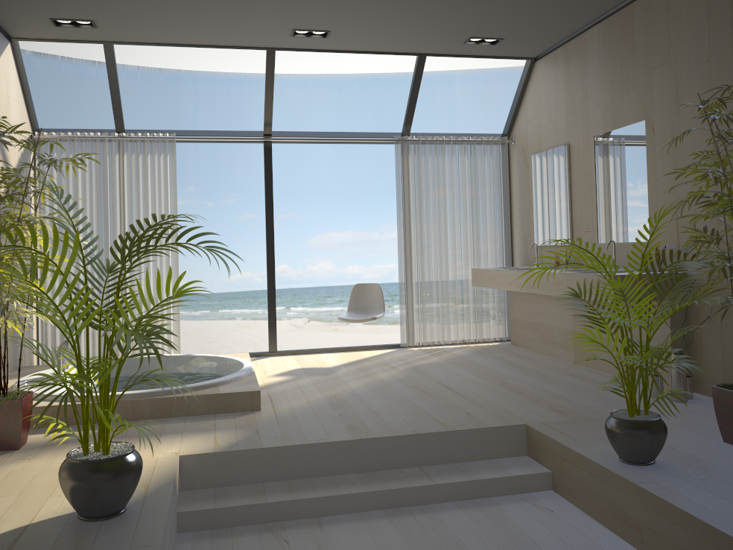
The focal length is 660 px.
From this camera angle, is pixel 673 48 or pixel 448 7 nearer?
pixel 673 48

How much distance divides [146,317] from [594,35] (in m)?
4.35

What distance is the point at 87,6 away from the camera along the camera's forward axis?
179 inches

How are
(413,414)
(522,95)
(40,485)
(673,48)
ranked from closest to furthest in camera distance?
(40,485) → (413,414) → (673,48) → (522,95)

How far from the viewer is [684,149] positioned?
14.0 feet

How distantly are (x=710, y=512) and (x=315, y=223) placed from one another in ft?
47.9

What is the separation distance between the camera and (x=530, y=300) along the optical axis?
6.20 m

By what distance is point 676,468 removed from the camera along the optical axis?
2.89 m

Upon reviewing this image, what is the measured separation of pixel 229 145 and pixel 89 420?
14.4 metres

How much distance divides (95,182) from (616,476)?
4.91 meters

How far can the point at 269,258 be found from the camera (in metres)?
6.30

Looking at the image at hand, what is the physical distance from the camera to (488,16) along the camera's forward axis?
4989 mm

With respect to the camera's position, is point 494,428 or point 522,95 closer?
point 494,428

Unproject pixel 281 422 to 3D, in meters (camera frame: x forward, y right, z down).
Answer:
(3.86, -0.49, 0.85)

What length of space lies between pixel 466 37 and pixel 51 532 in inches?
184

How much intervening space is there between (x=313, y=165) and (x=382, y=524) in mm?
14164

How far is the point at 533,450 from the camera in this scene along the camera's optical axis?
359 cm

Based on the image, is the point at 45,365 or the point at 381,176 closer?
the point at 45,365

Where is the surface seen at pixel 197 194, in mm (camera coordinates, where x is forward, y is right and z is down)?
(16001, -4121, -1975)

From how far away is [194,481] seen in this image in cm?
328

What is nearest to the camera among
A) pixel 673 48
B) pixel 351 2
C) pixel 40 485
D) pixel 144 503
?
pixel 144 503

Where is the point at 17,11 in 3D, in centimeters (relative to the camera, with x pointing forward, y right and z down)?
(460, -249, -188)

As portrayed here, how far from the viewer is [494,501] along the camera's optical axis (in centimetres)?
328
